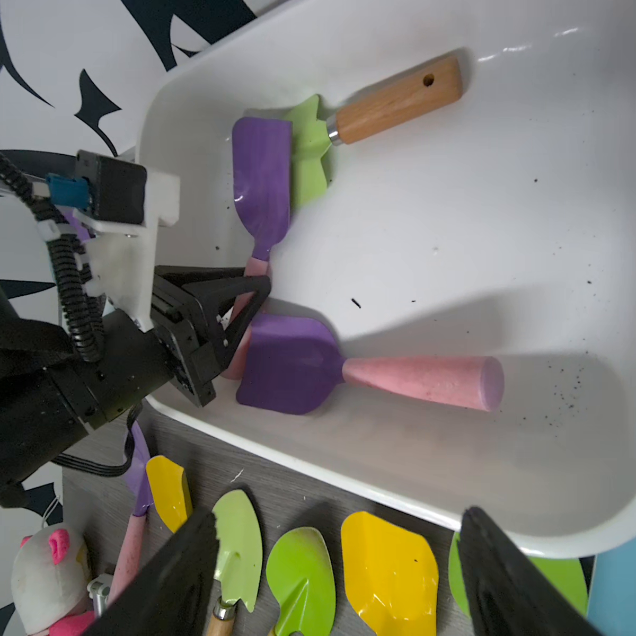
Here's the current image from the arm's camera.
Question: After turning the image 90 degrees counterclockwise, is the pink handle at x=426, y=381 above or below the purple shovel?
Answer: Above

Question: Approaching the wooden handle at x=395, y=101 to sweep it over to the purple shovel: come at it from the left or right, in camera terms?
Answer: Right

